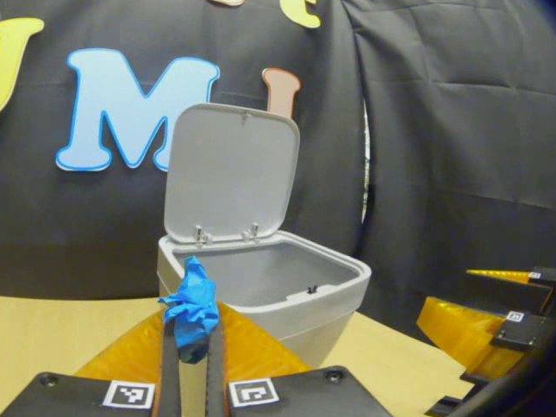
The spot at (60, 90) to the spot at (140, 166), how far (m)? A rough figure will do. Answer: 0.29 meters.
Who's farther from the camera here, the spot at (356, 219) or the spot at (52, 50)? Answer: The spot at (356, 219).
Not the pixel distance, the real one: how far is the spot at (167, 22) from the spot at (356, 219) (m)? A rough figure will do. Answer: 1.05 meters.
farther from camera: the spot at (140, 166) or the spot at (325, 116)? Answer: The spot at (325, 116).
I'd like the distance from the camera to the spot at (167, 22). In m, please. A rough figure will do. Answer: 0.54 meters.
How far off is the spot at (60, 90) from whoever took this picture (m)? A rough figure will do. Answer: 0.41 meters.
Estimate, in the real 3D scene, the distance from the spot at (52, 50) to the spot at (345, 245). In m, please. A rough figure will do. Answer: 1.24 meters.
